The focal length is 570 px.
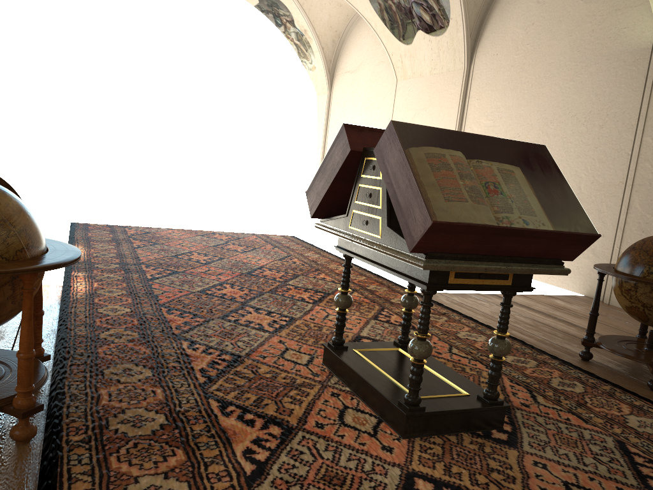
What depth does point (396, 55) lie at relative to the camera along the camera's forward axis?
15134 millimetres

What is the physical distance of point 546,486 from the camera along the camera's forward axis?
10.4ft

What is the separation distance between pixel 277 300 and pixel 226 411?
3075 mm

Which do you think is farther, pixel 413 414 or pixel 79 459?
pixel 413 414

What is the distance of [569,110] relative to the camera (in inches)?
398

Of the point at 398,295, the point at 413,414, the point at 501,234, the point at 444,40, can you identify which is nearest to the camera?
the point at 501,234

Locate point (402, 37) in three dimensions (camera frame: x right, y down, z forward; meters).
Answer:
(1.94, -5.63, 14.54)

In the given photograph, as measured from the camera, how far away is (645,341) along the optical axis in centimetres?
593

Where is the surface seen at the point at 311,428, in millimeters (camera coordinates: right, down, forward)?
(-94, 1079, 3547)

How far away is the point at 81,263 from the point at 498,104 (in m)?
8.76

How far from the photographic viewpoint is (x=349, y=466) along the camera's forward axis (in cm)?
315

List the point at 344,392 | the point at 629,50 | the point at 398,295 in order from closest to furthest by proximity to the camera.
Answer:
the point at 344,392
the point at 398,295
the point at 629,50

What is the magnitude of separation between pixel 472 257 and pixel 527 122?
8.72 m

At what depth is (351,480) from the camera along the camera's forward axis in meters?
3.01

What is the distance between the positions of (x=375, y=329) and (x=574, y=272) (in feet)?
17.9

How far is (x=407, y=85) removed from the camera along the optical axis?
1501 centimetres

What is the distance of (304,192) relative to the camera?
21.5 metres

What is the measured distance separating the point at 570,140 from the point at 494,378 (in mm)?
7589

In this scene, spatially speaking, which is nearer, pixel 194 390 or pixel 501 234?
pixel 501 234

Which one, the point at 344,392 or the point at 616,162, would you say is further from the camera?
the point at 616,162

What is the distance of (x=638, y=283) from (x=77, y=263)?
6534mm

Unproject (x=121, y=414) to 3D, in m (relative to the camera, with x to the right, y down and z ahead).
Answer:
(-1.25, 0.96, 3.44)

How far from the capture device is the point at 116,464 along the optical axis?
290 cm
